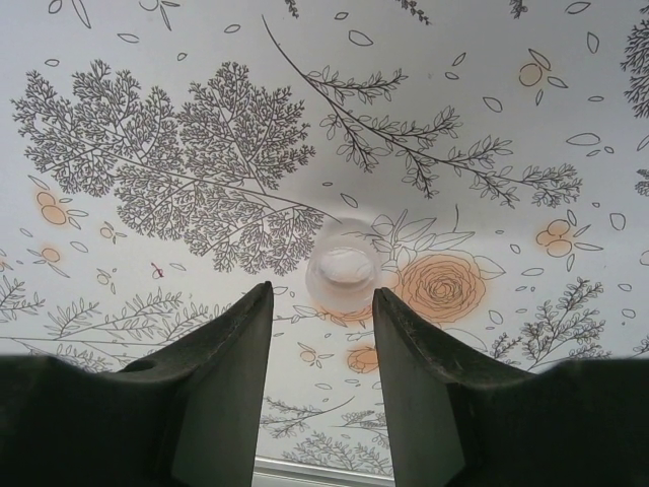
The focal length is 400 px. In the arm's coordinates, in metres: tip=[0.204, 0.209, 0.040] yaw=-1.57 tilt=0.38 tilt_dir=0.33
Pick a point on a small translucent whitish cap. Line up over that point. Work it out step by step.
Small translucent whitish cap: pixel (345, 271)
Spot straight below the gripper: (331, 251)
Offset right in the picture ≈ 0.006 m
Offset up in the picture ≈ -0.010 m
Picture right, in the arm's axes = (cos(yaw), sin(yaw)) = (cos(-1.57), sin(-1.57)) = (0.001, -1.000)
Picture up, in the arm's axes = (-sin(yaw), cos(yaw)) = (1.000, 0.001)
Move = offset right × picture right + offset up × picture up = 0.006 × (0.001, -1.000) + (-0.010) × (1.000, 0.001) = (-0.010, -0.006) m
Goal = tip + move = (0.204, 0.209) + (-0.010, -0.006) = (0.194, 0.203) m
Length of the move = √((-0.010)² + (-0.006)²) = 0.012 m
Lined up before the move (within 0.02 m)? 0.012 < 0.02, so yes
